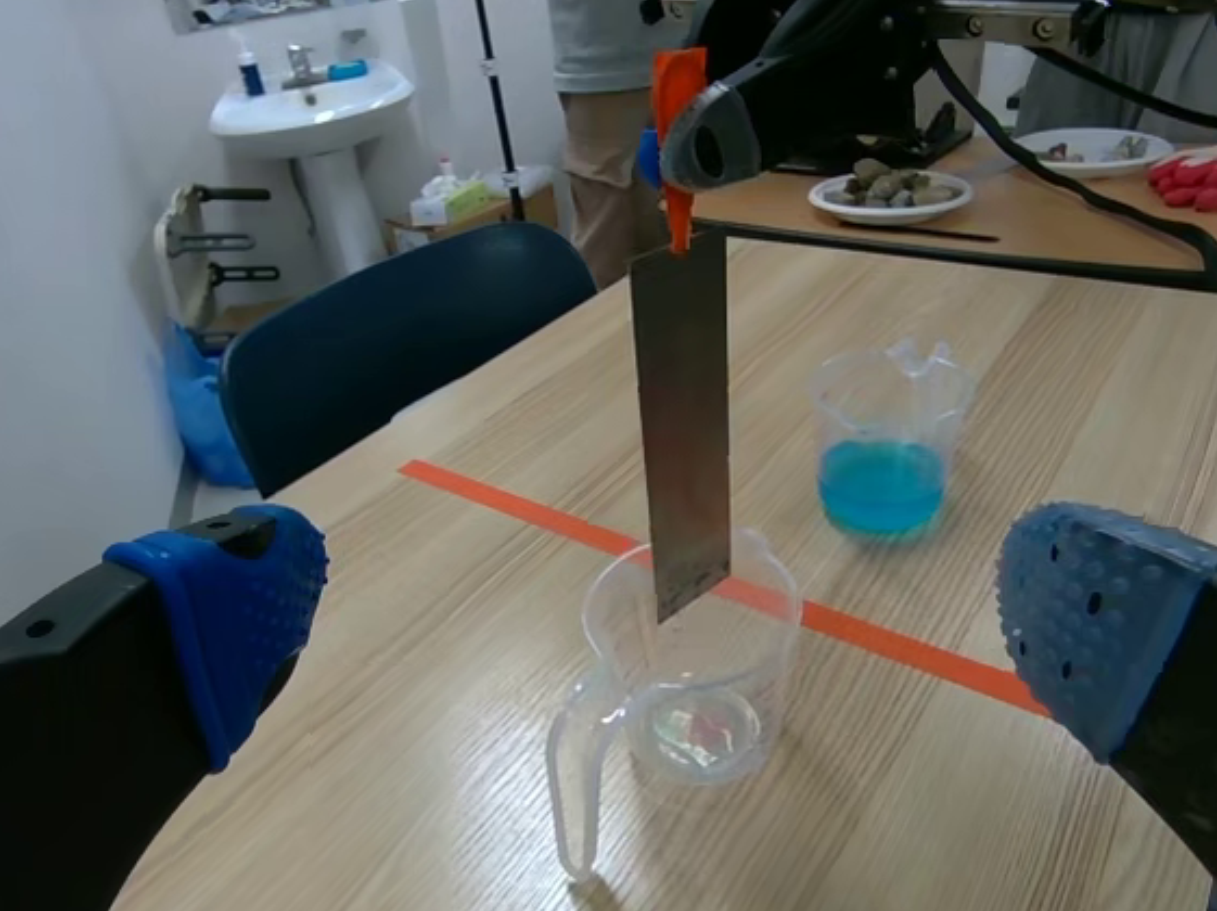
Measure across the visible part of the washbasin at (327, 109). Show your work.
True span: about 54.5 cm
Edges: (211, 131), (412, 94)
Apparent span = sqrt((412 - 211)^2 + (131 - 94)^2) = 204 px
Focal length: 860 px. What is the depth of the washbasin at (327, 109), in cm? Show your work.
Depth = focal length * true span / apparent span = 860 * 54.5 / 204 = 229.8 cm
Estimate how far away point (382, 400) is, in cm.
80.3
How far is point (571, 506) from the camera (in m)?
0.588
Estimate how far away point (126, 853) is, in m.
0.082
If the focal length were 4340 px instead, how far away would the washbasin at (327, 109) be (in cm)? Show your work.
Depth = focal length * true span / apparent span = 4340 * 54.5 / 204 = 1159.5 cm
